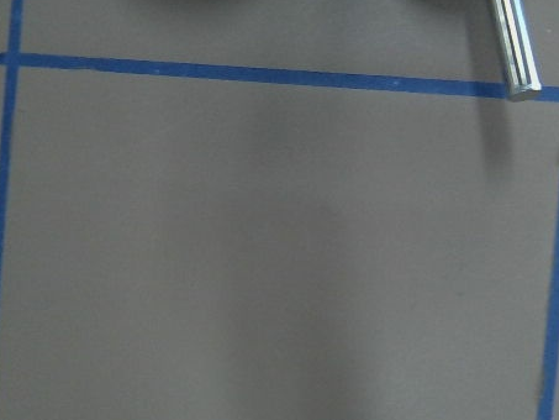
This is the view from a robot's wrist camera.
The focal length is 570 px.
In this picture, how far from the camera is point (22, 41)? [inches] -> 17.2 inches
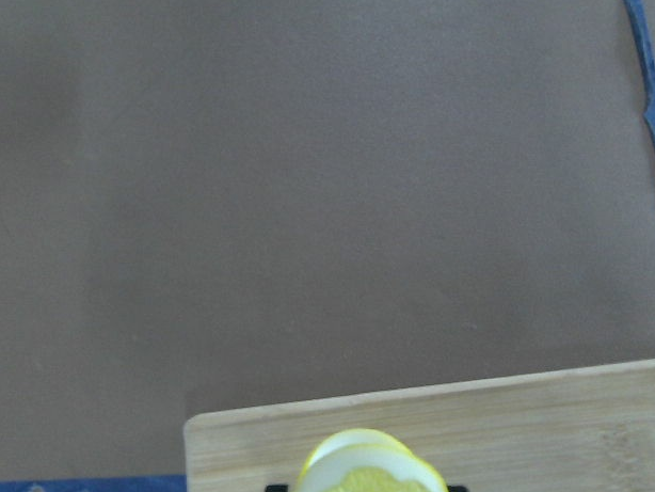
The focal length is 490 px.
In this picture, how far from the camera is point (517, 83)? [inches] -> 8.8 inches
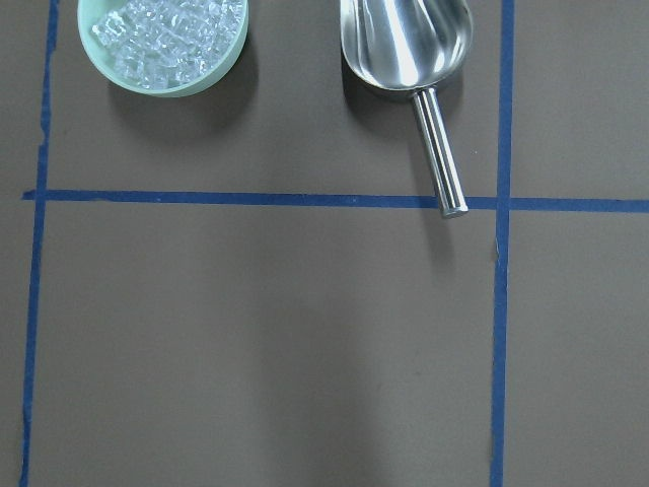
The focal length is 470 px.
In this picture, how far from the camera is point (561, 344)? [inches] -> 14.3 inches
